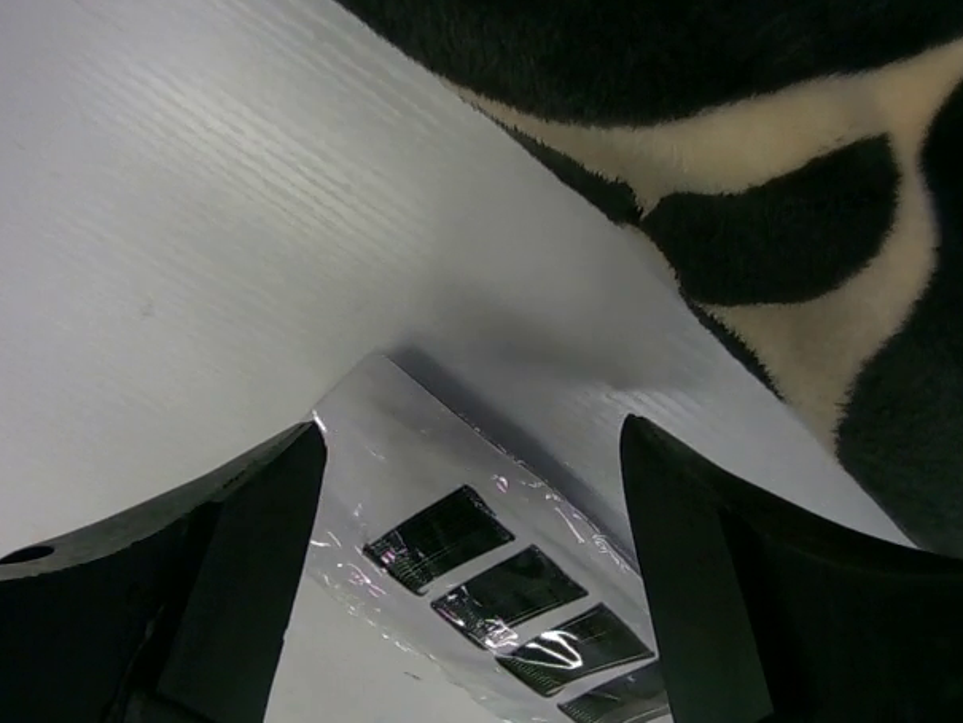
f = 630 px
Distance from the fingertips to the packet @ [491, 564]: seven centimetres.
